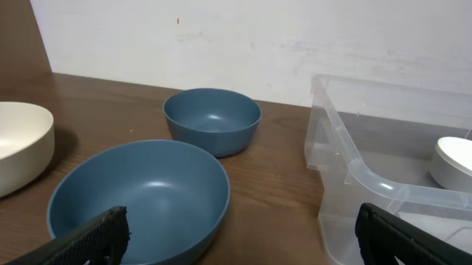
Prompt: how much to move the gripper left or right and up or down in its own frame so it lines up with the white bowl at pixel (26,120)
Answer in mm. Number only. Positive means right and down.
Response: [-309, 64]

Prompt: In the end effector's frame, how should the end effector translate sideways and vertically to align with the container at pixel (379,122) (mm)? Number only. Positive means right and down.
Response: [247, 94]

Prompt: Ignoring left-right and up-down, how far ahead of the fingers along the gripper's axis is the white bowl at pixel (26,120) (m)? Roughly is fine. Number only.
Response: 0.25

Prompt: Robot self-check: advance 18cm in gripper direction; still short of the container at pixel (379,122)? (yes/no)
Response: yes

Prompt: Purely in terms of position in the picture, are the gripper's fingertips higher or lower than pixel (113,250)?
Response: higher

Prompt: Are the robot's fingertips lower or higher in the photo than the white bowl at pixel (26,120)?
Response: lower

